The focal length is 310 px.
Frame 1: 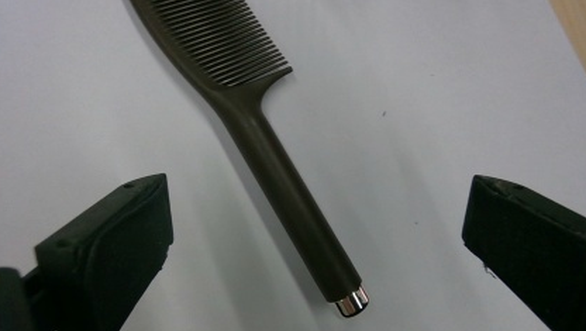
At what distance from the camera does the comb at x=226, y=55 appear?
0.151 meters

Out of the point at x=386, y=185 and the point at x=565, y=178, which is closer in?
the point at x=386, y=185

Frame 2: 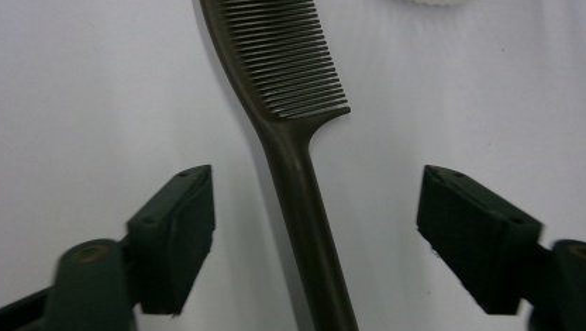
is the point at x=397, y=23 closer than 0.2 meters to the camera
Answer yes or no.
yes

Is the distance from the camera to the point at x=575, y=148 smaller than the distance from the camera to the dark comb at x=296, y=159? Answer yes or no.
no

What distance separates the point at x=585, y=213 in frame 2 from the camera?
0.189 meters

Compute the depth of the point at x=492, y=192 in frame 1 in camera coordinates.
0.079 meters

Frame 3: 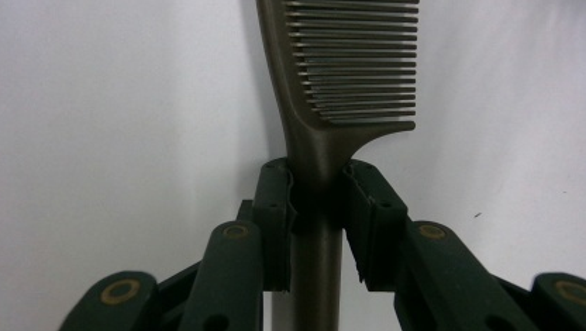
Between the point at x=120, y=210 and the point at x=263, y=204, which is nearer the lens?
the point at x=263, y=204

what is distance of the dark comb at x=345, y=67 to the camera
0.078 meters

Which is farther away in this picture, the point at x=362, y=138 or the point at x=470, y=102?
the point at x=470, y=102

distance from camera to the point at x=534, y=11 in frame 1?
0.214 meters

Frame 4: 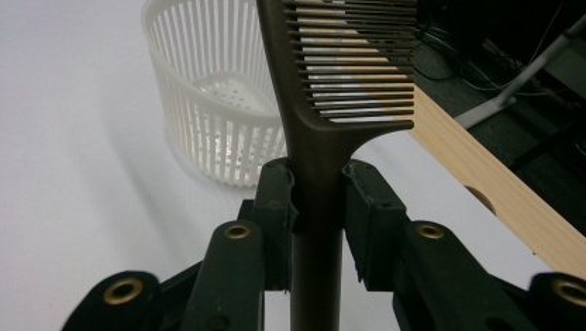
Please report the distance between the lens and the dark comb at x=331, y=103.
0.085 meters

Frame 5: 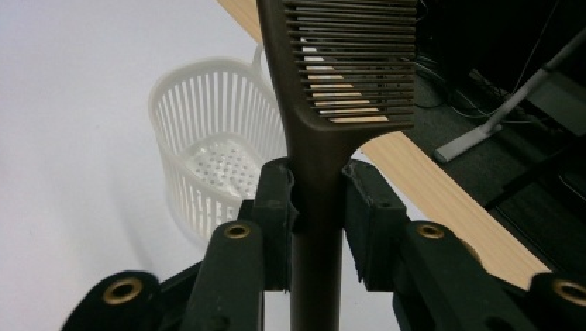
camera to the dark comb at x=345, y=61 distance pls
0.089 meters

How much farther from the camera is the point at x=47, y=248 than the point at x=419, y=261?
0.159 meters

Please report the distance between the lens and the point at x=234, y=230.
0.071 meters

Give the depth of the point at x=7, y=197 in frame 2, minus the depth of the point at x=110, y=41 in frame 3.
0.031 meters

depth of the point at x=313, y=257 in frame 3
0.090 meters

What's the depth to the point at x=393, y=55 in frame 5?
0.091 meters

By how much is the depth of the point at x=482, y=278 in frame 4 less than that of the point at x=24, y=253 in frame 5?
0.160 meters

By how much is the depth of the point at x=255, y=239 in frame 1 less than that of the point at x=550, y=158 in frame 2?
0.038 meters

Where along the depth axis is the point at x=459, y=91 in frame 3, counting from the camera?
0.111 meters

